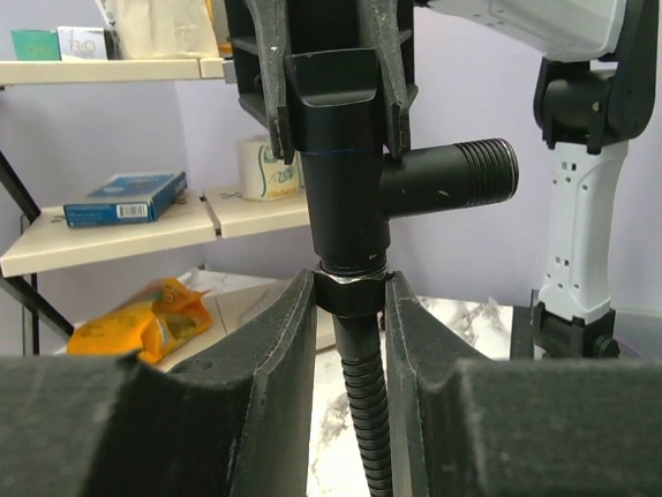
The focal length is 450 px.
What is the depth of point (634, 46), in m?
0.38
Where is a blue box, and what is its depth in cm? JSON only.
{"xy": [132, 197], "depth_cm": 62.0}
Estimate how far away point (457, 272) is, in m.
0.90
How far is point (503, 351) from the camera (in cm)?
69.1
